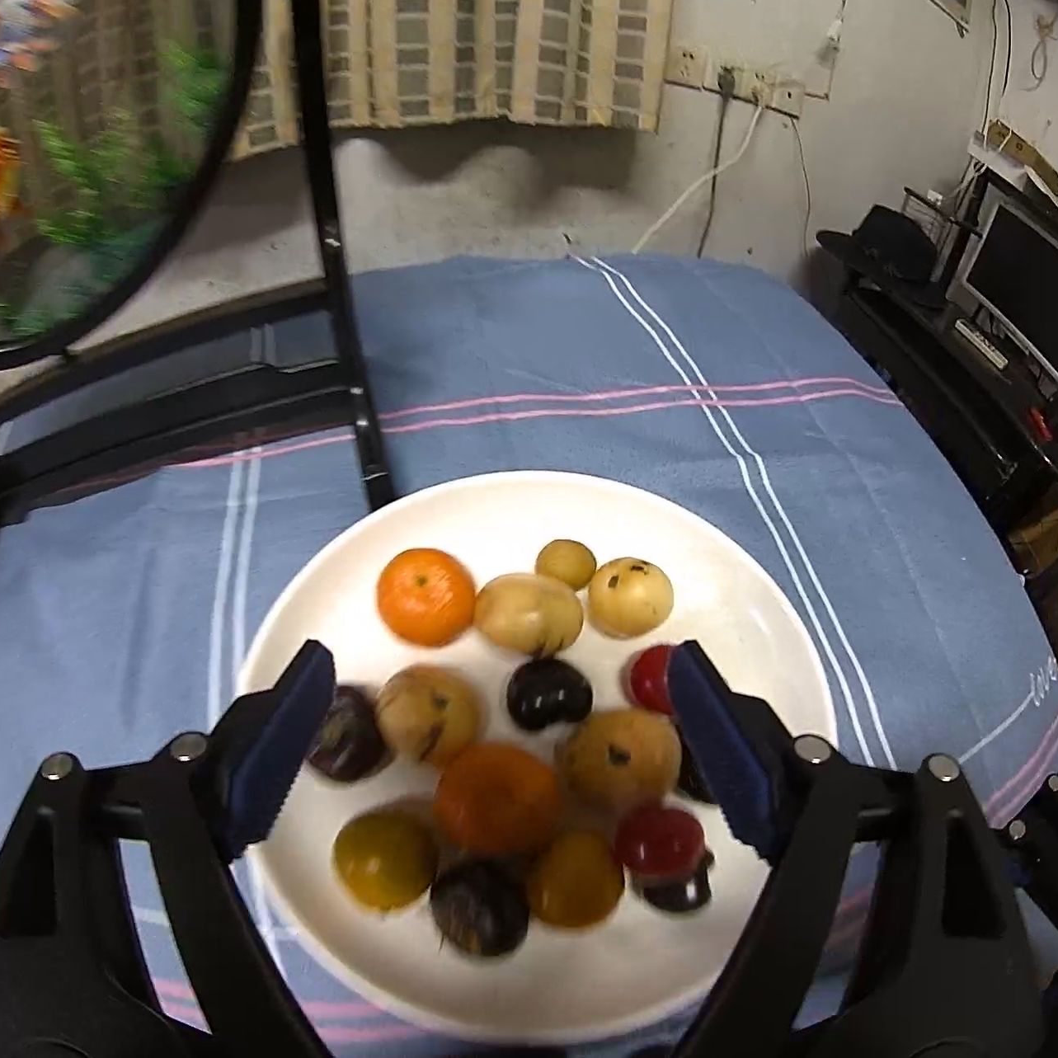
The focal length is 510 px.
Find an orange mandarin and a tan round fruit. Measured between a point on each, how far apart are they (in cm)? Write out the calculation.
Orange mandarin: pixel (427, 594), depth: about 20.7 cm
Tan round fruit: pixel (530, 613), depth: about 19.7 cm
Gap across the image: about 4.2 cm
Depth gap = 20.7 - 19.7 = 1.0 cm
Straight-line distance = sqrt(gap across the image^2 + depth gap^2) = sqrt(4.2^2 + 1.0^2) = 4.3 cm
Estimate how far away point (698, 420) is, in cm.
30.5
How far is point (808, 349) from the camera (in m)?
0.363
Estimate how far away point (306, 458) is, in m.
0.306
